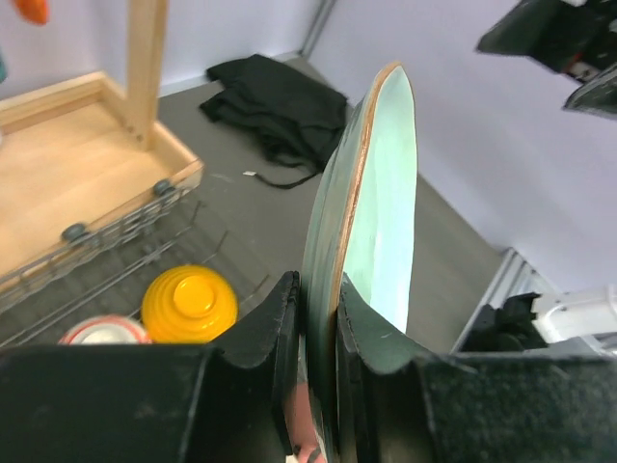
Q1. Of pixel (107, 313) and pixel (544, 204), which has the smaller depth?
A1. From the camera's viewpoint, the closer of pixel (107, 313) and pixel (544, 204) is pixel (107, 313).

Q2. Depth to pixel (143, 220), please. No need to be exact.
A2. Seen from the camera, pixel (143, 220) lies at a depth of 50 centimetres.

Q3. checking depth order, pixel (368, 308) or pixel (26, 128) nearer the camera?
A3. When pixel (368, 308) and pixel (26, 128) are compared by distance to the camera, the closer is pixel (368, 308).

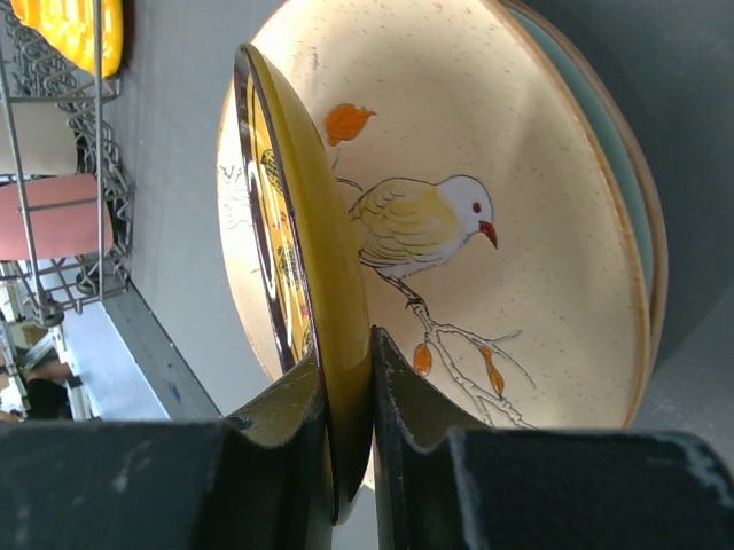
Q4. Of pixel (54, 112) and pixel (356, 324), which has the smaller depth?
A4. From the camera's viewpoint, the closer of pixel (54, 112) and pixel (356, 324) is pixel (356, 324).

Q5. Depth to pixel (625, 266), please. No need to be exact.
A5. Seen from the camera, pixel (625, 266) lies at a depth of 10 centimetres.

Q6. checking depth order, pixel (93, 133) or pixel (323, 516) nearer the camera?
A6. When pixel (93, 133) and pixel (323, 516) are compared by distance to the camera, the closer is pixel (323, 516).

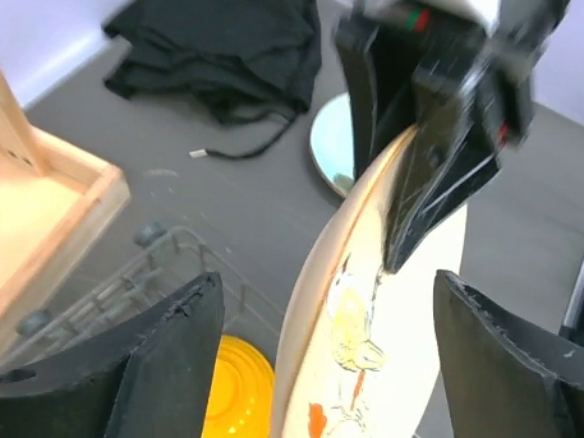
Q7. Of pixel (201, 286) and pixel (237, 225), which has the smaller depth?
A7. From the camera's viewpoint, the closer of pixel (201, 286) and pixel (237, 225) is pixel (201, 286).

Q8. Depth to pixel (116, 226), please. No need to be exact.
A8. Seen from the camera, pixel (116, 226) lies at a depth of 58 centimetres.

Q9. checking depth order, pixel (387, 383) or pixel (64, 17) nearer the camera?
A9. When pixel (387, 383) and pixel (64, 17) are compared by distance to the camera, the closer is pixel (387, 383).

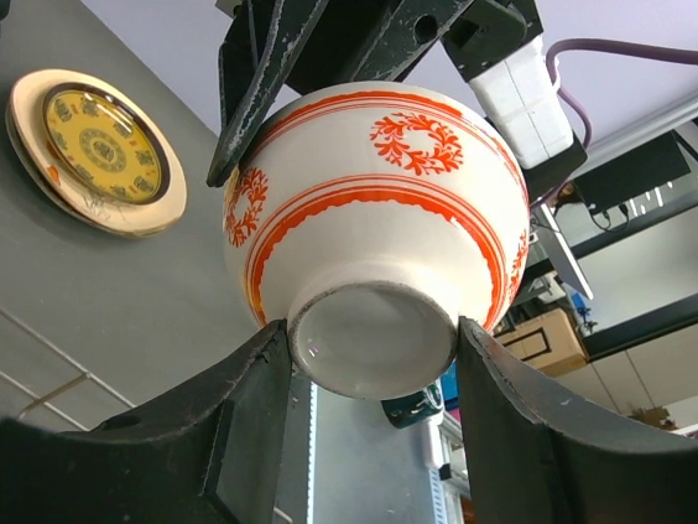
Q10. Of pixel (35, 6) and pixel (274, 176), which has the smaller depth?
A10. From the camera's viewpoint, the closer of pixel (35, 6) and pixel (274, 176) is pixel (274, 176).

Q11. Depth to pixel (613, 196), please. No need to be exact.
A11. Seen from the camera, pixel (613, 196) lies at a depth of 102 centimetres.

Q12. checking depth order, pixel (555, 419) or pixel (438, 138) nearer the camera?
A12. When pixel (555, 419) and pixel (438, 138) are compared by distance to the camera, the closer is pixel (555, 419).

